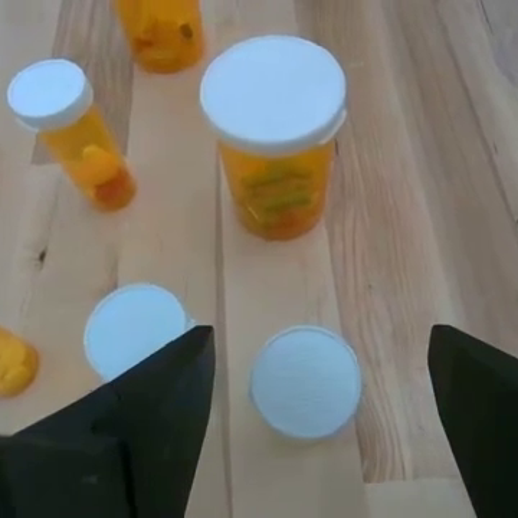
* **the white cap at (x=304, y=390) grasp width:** 27 mm
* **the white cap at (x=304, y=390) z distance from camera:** 112 mm
